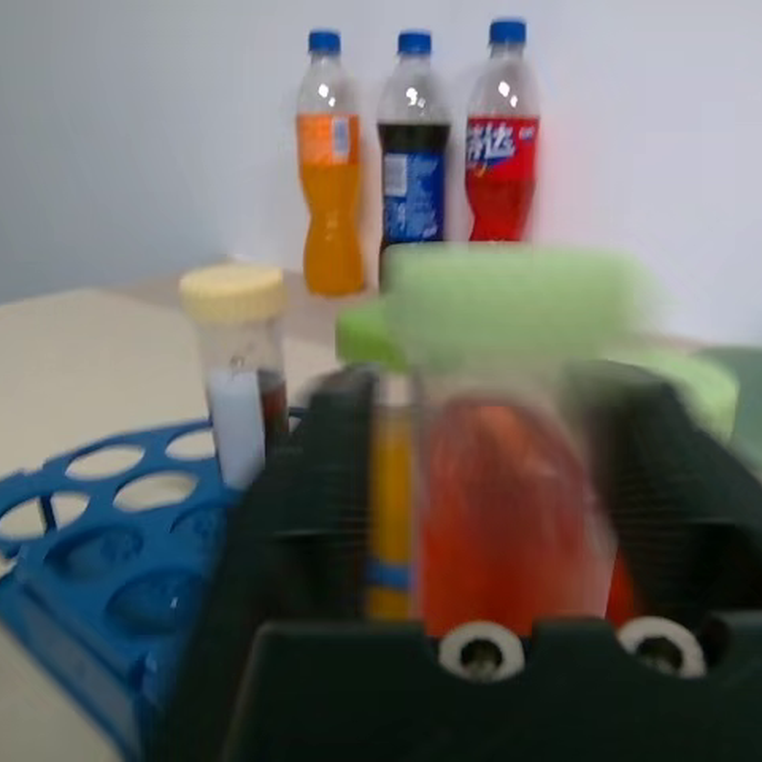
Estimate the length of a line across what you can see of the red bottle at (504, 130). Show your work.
Real size ≈ 6.0 cm
Endpoints: (467, 129), (538, 131)
Size in the image = √((538 - 467)² + (131 - 129)²) = 71 px
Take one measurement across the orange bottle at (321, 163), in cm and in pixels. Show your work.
Real size ≈ 5.8 cm
Endpoints: (299, 164), (360, 162)
Size in the image = √((360 - 299)² + (164 - 162)²) = 61 px
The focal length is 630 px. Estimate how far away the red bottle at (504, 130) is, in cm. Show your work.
Distance from the camera = focal length × real size / size in the image = 630 × 6.0 / 71 = 53.2 cm
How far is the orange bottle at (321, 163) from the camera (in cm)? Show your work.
Distance from the camera = focal length × real size / size in the image = 630 × 5.8 / 61 = 59.9 cm
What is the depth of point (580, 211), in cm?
54.4
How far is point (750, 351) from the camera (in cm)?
49.5
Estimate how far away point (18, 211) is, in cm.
98.6
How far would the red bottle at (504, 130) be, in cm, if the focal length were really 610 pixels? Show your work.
Distance from the camera = focal length × real size / size in the image = 610 × 6.0 / 71 = 51.5 cm
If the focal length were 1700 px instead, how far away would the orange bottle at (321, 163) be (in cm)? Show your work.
Distance from the camera = focal length × real size / size in the image = 1700 × 5.8 / 61 = 161.6 cm
